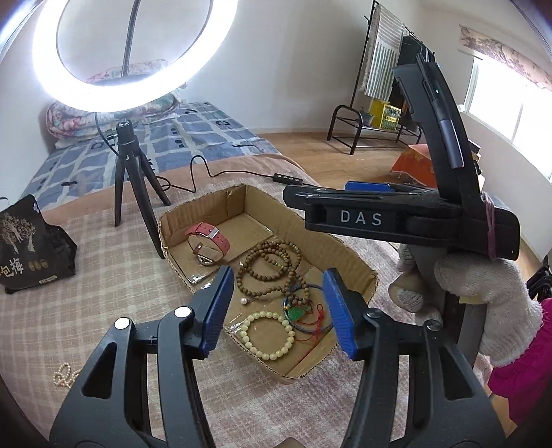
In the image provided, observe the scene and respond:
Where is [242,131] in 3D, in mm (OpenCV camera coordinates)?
(-142, -356, 820)

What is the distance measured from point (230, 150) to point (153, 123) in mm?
542

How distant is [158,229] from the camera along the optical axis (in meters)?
0.242

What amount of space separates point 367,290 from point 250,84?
5.494 ft

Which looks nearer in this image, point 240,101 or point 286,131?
point 240,101

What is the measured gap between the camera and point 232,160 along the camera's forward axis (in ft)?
1.779

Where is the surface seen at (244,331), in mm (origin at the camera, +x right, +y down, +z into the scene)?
(-35, 127, 212)

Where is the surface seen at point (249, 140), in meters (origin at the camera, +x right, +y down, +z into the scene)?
(-0.097, -0.278, 0.729)

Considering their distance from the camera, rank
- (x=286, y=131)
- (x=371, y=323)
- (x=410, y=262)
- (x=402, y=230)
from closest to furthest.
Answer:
1. (x=371, y=323)
2. (x=402, y=230)
3. (x=410, y=262)
4. (x=286, y=131)

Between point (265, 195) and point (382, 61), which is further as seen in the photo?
point (382, 61)

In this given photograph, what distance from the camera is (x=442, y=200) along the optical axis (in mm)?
83

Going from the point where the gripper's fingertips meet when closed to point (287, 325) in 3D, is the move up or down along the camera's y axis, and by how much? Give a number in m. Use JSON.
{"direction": "down", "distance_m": 0.090}

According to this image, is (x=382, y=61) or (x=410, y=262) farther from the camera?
(x=382, y=61)

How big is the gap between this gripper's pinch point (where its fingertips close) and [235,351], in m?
0.141

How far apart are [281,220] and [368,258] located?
6.47 inches

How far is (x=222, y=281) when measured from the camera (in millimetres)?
99

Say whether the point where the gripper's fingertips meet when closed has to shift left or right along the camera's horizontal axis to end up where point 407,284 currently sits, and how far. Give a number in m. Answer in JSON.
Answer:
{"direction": "right", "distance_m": 0.091}

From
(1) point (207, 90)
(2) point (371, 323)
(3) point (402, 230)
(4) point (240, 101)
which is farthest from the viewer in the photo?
(4) point (240, 101)

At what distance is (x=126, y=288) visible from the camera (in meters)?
0.228

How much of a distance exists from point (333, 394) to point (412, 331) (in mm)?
187

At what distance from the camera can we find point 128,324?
0.196 ft

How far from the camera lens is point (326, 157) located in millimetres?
1539

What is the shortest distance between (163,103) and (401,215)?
3.572 feet

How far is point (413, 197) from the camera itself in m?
0.093

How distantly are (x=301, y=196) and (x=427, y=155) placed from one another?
1598 millimetres

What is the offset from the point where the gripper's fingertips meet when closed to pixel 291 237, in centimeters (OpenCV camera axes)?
(2.3, -0.4, 19.3)

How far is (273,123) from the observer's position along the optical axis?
176.6 centimetres
